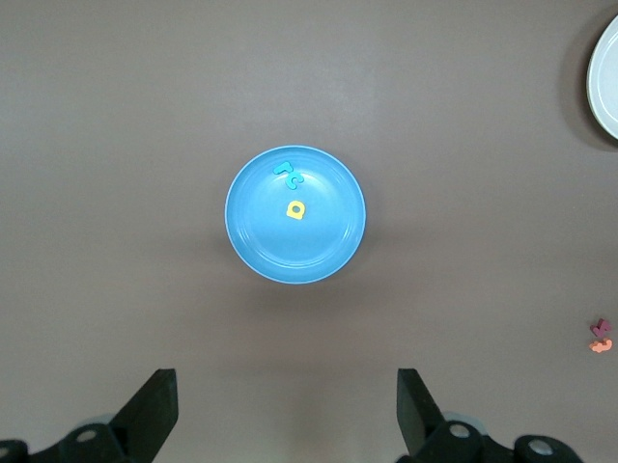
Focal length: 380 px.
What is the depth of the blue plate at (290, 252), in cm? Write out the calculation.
True size: about 19.9 cm
Edge pixels: (245, 165), (345, 264)
Size in the image = sqrt((345 - 245)^2 + (264 - 165)^2) = 141 px
Depth = focal length * true size / size in the image = 380 * 19.9 / 141 = 53.6 cm
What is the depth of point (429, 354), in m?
0.596
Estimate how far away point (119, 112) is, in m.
0.523
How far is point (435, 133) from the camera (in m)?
0.528
